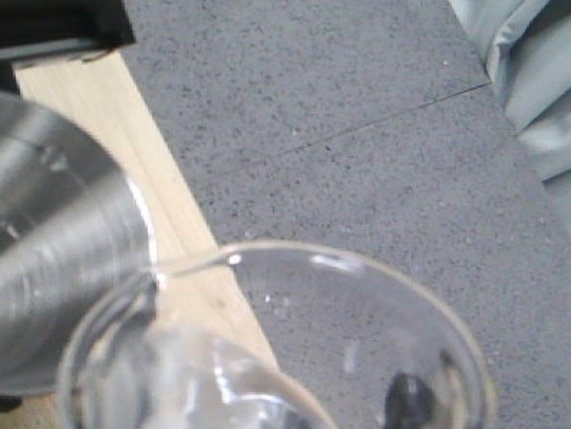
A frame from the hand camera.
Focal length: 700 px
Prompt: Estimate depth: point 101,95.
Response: 28.9 centimeters from the camera.

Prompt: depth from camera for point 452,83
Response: About 51.2 centimeters from the camera.

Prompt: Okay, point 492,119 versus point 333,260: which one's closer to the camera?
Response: Pretty sure it's point 333,260.

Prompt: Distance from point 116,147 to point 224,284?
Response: It's about 14.9 centimeters.

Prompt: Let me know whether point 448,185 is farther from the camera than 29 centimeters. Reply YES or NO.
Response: YES

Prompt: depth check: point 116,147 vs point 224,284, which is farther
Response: Point 116,147, by depth.

